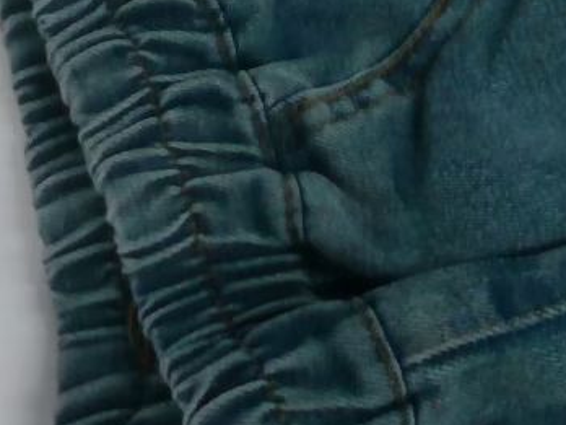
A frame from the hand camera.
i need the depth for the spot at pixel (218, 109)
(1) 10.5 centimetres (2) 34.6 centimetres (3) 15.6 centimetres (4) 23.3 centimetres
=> 4
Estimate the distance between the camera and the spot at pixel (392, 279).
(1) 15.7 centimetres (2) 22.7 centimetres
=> 2
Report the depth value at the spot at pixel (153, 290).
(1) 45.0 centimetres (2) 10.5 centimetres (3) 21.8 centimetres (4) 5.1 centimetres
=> 3
